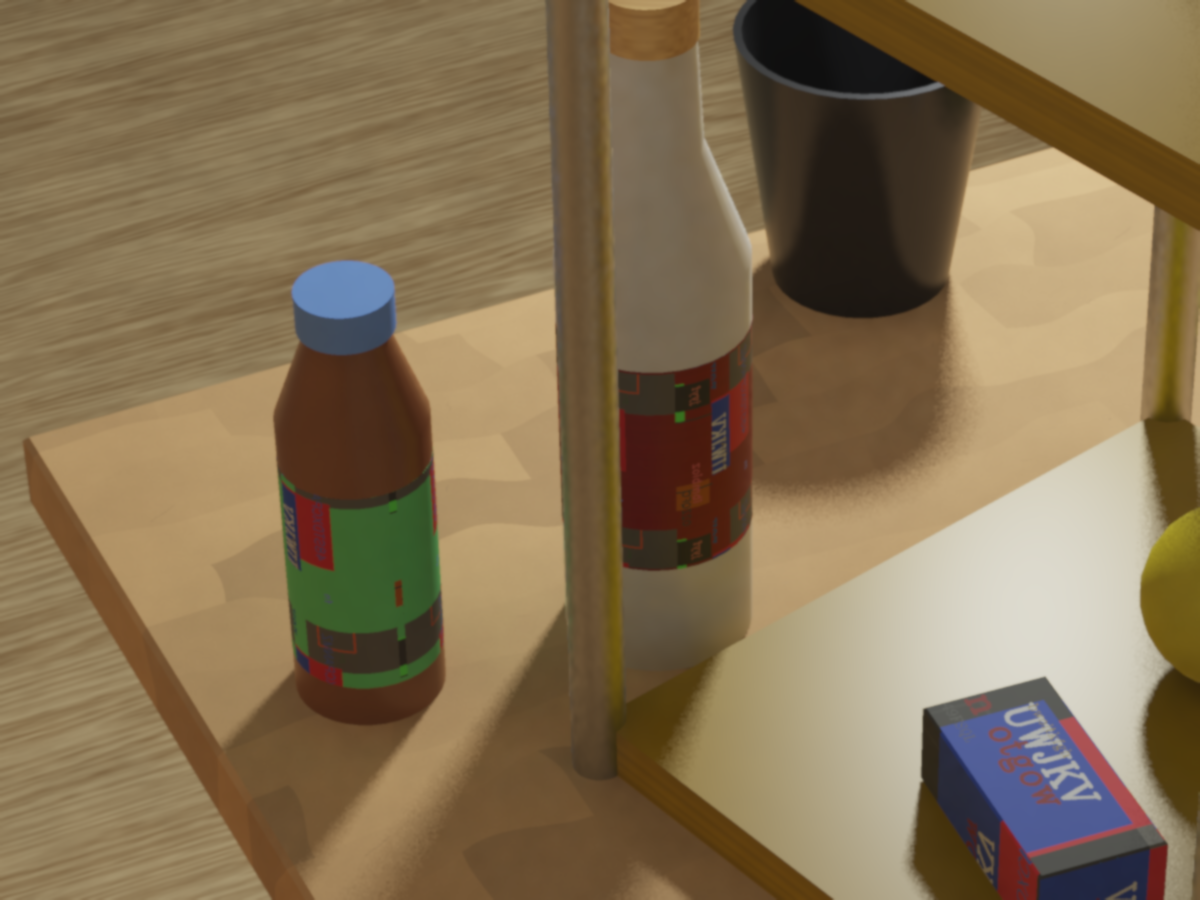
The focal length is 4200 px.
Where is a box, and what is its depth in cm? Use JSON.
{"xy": [1039, 799], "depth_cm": 119.8}
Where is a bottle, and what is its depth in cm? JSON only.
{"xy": [358, 505], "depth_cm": 125.1}
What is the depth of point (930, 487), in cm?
139.4
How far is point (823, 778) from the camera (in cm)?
125.0
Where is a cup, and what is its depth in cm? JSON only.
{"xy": [851, 163], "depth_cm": 142.5}
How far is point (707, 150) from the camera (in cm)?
124.0
